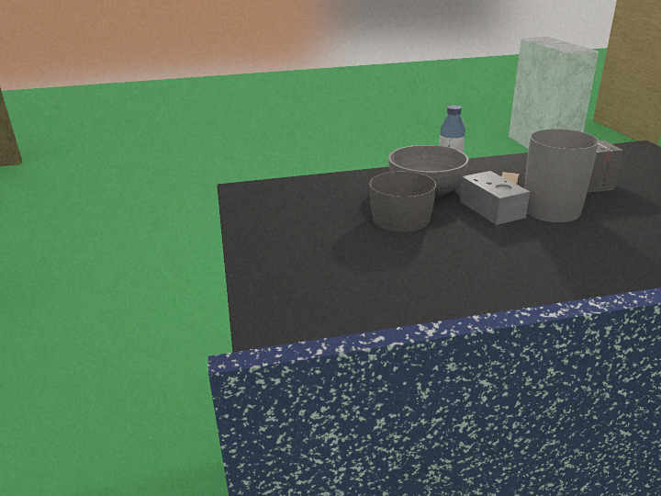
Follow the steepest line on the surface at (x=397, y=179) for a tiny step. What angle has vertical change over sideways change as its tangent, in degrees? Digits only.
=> 87
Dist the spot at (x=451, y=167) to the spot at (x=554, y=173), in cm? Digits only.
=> 25.9
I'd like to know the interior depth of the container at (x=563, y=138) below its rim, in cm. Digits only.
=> 14.2
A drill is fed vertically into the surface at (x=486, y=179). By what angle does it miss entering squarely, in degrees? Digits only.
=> 2
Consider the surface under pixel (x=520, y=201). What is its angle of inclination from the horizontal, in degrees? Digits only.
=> 90
